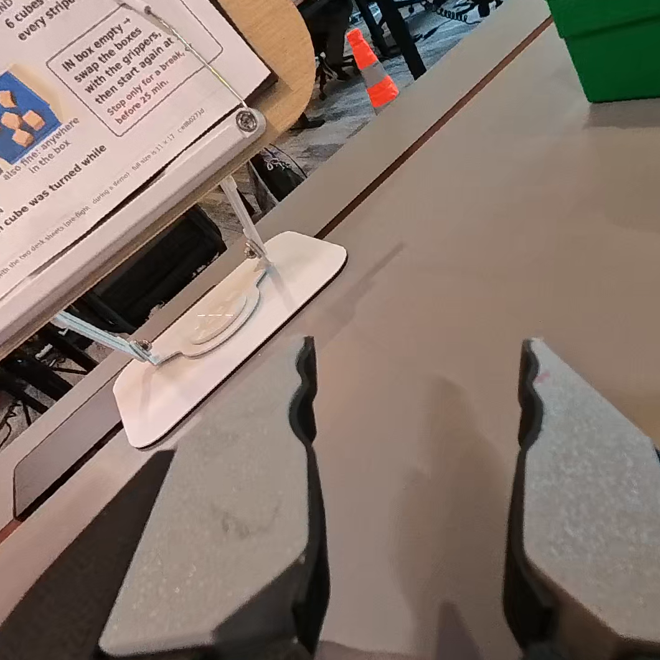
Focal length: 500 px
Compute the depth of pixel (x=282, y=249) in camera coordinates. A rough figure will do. 0.52 m.
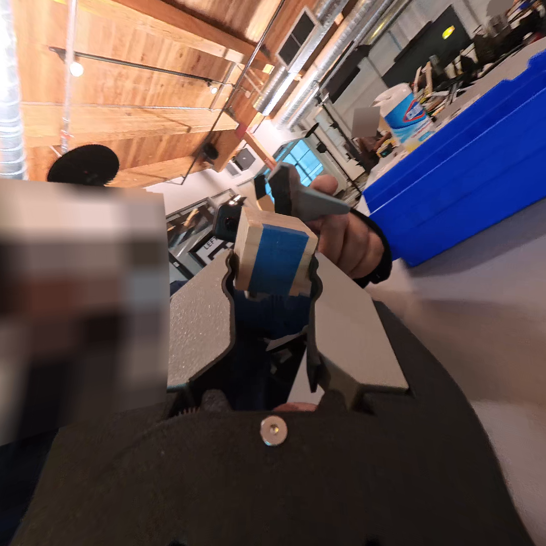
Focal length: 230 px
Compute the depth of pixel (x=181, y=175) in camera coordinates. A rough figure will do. 4.96 m.
